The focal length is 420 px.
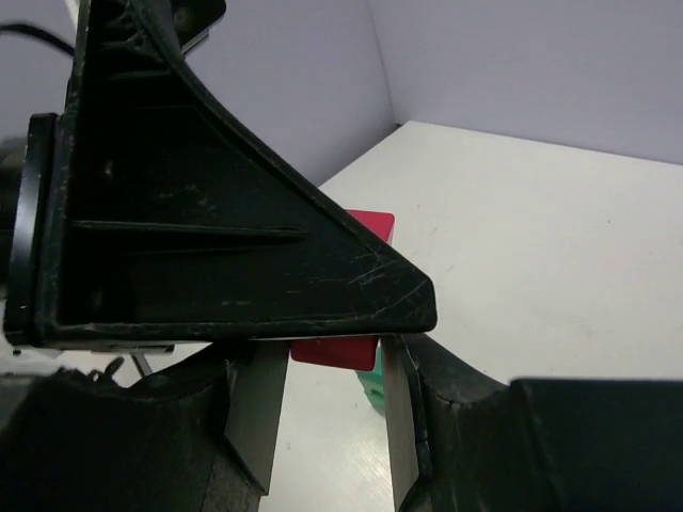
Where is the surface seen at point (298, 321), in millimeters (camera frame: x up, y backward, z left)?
(-15, -95, 12)

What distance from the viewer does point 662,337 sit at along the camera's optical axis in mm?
404

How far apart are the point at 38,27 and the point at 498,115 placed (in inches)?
27.63

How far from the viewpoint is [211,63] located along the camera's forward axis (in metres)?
0.69

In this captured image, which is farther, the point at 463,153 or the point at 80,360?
the point at 463,153

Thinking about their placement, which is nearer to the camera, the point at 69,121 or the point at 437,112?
the point at 69,121

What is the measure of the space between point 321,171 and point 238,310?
0.83 m

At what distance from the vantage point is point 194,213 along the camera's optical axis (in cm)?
9.9

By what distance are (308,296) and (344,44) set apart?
849mm

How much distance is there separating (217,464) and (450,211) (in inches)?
24.16

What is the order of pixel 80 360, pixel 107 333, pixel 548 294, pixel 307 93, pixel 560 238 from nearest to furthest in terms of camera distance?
pixel 107 333 → pixel 548 294 → pixel 560 238 → pixel 80 360 → pixel 307 93

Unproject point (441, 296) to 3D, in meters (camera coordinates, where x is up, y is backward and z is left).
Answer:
(-0.055, -0.532, -0.115)

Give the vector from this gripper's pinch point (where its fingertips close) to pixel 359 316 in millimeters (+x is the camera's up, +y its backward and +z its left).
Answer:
(5, 53, -8)

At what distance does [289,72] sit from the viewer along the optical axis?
2.559 feet

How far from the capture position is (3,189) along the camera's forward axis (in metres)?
0.12

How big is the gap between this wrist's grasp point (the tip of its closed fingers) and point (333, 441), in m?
0.34

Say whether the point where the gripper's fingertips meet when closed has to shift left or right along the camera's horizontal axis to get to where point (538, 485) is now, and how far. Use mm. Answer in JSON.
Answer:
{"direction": "right", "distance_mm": 20}

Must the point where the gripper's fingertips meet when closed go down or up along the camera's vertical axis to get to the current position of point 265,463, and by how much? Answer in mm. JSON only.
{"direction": "down", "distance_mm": 34}

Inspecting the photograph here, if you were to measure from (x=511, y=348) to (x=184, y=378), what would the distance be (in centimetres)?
43.0

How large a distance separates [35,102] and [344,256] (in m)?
0.66

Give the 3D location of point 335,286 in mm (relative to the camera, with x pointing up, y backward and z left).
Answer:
(-8, -98, 4)

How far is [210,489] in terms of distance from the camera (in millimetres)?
71

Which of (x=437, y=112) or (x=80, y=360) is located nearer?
(x=80, y=360)

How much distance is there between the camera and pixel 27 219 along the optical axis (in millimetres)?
85

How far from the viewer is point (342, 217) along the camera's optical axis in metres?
0.10

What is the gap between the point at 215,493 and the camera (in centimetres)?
7.3

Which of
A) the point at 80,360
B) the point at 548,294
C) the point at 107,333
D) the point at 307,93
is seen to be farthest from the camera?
the point at 307,93
